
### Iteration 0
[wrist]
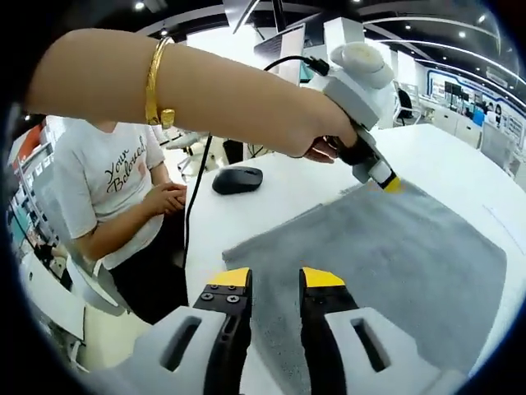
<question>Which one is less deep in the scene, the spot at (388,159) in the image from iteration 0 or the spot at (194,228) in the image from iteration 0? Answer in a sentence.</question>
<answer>It looks like the spot at (194,228) in the image from iteration 0 is nearer.</answer>
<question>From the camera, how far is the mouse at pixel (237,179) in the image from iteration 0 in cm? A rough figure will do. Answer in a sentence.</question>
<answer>The mouse at pixel (237,179) in the image from iteration 0 sits about 31 centimeters away.</answer>

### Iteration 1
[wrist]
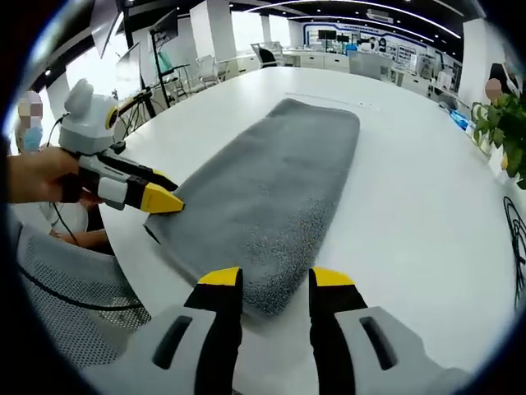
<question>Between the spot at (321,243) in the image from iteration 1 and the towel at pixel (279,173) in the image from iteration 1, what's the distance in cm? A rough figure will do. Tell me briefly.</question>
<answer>About 9 centimeters apart.</answer>

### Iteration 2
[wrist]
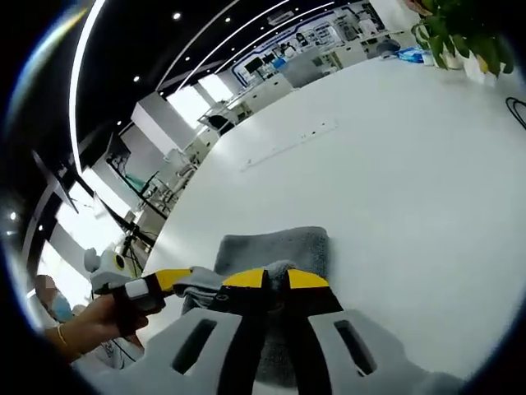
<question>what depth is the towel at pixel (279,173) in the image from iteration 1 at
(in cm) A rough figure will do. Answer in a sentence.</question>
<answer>That's 20 centimeters.</answer>
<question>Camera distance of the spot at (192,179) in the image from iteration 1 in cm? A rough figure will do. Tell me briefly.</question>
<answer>20 centimeters or so.</answer>
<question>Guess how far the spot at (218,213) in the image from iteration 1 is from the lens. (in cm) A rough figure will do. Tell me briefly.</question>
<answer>Estimated at 17 centimeters.</answer>
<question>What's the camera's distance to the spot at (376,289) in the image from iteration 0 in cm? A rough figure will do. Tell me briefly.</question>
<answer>14 centimeters or so.</answer>
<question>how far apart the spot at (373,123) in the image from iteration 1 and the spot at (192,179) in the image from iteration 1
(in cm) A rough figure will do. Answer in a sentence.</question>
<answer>I'd say 37 centimeters.</answer>
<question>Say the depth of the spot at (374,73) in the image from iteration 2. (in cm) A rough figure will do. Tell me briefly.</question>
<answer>About 44 centimeters.</answer>
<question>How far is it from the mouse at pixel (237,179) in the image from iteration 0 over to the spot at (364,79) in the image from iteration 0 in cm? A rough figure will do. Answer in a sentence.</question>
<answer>I get 26 centimeters.</answer>
